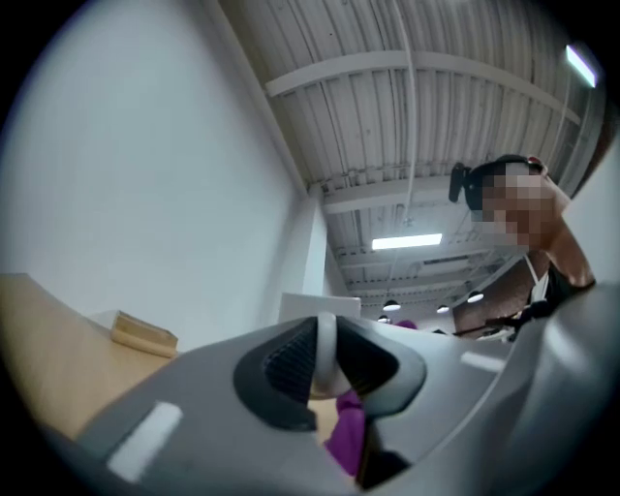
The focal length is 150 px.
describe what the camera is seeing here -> A fisheye wrist-camera view looks past a grey gripper with black ribbed fingers toward a white wall, a white metal ceiling with lights, and a person wearing a head-mounted device on the right.
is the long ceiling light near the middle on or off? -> It's on.
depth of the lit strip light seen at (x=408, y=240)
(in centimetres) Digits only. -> 202
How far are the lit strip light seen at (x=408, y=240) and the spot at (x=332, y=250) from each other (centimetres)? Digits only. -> 156
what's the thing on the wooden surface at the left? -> It's a small tan, box-like object.
